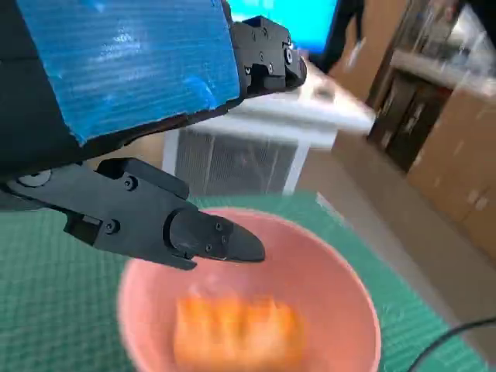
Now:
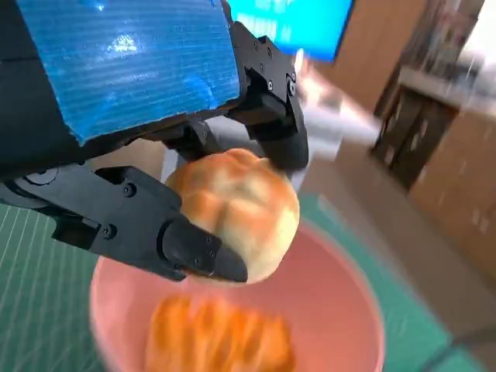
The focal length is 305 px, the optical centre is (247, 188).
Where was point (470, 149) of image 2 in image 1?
[465, 129]
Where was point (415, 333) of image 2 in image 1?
[412, 321]
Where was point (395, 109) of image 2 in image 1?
[389, 94]
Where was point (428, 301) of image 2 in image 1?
[430, 281]
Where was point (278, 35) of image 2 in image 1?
hidden
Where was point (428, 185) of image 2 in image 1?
[425, 167]
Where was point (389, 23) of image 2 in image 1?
[379, 5]
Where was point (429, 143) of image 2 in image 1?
[425, 125]
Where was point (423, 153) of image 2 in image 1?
[419, 135]
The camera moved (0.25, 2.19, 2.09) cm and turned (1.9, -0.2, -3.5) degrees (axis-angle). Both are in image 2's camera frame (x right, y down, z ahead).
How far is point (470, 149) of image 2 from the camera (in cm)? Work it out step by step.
Match in image 1: (465, 129)
Lens distortion: small
Corrected for the turn = (465, 129) rotated by (-1.9, 0.2, 3.5) degrees = (468, 153)
Parallax in y = 153 − 149 = 4 px, too small to triangulate
Depth by eye ≈ 227.9 cm
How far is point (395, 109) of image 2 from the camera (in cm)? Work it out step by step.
Match in image 1: (389, 94)
Lens distortion: small
Corrected for the turn = (389, 94) rotated by (-1.9, 0.2, 3.5) degrees = (394, 114)
Parallax in y = 114 − 109 = 5 px, too small to triangulate
Depth by eye ≈ 308.7 cm
